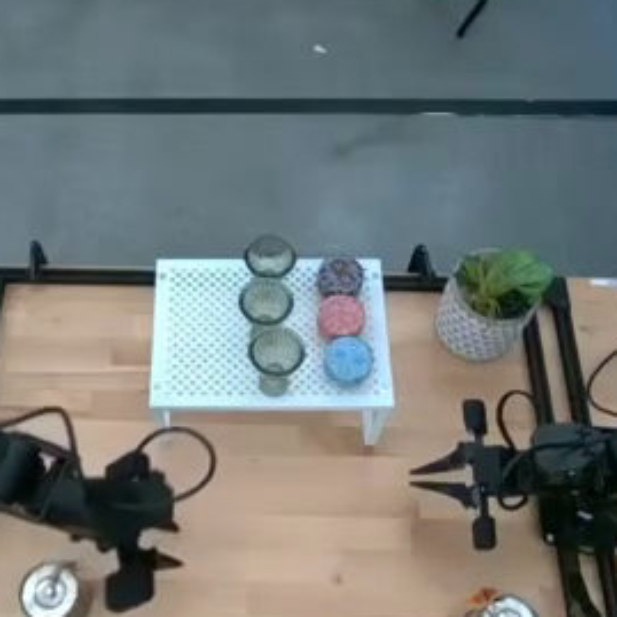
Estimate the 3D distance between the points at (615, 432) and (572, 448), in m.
0.10
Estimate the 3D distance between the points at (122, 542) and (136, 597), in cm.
6.8
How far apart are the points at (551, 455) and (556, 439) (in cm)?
2.0
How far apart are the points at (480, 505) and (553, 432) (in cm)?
14.0
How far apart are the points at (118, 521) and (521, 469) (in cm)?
49.4
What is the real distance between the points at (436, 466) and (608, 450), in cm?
20.2
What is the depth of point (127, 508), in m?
0.73
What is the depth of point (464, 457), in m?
0.93
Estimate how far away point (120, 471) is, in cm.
88.3
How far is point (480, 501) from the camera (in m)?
0.91
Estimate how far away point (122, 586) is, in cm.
79.0
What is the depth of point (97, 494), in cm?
70.7
